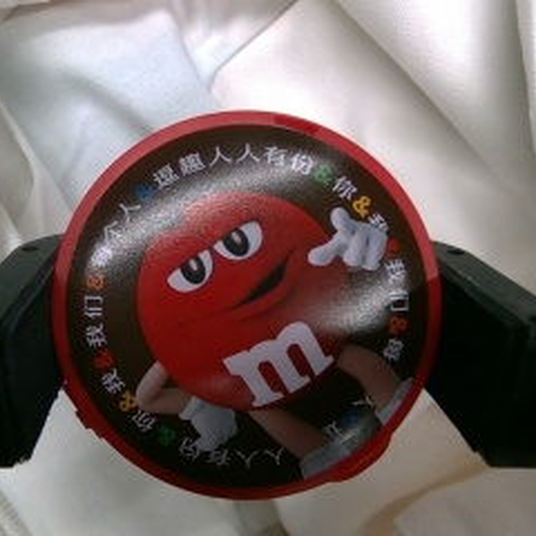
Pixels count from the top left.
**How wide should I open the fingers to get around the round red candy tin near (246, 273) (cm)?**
about 6.5 cm

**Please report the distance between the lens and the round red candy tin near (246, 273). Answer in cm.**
about 8.0 cm

